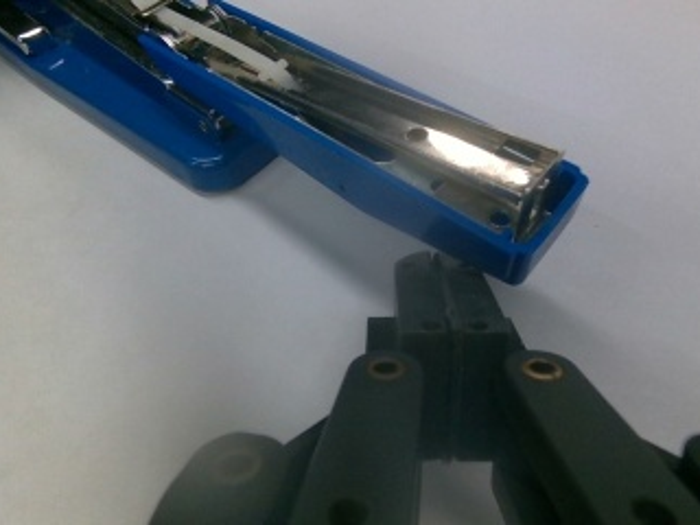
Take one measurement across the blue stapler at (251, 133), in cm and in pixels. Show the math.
Real size ≈ 4.5 cm
Edge pixels: (227, 189), (296, 36)
Size in the image = √((296 − 227)² + (189 − 36)²) = 168 px
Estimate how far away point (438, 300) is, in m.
0.084
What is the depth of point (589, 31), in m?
0.175
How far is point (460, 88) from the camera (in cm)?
15.8
